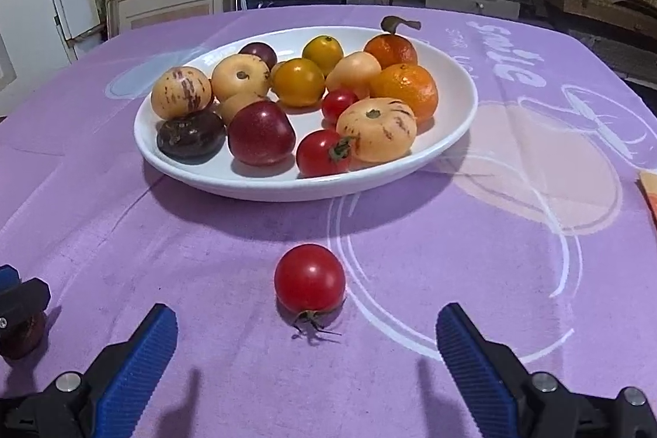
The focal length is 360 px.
Check whether the loose red tomato at <310, 278> measures more than 0.6 inches from side to side. Yep
Compute the depth of the white bowl at <458, 121> in camera coordinates. Round it. 8 inches
How far off is the loose red tomato at <310, 278> from whoever took this picture? Round it. 6 inches
How much distance lies between the loose red tomato at <310, 278> and the white bowl at <458, 121>, point to point? Round it. 6 inches
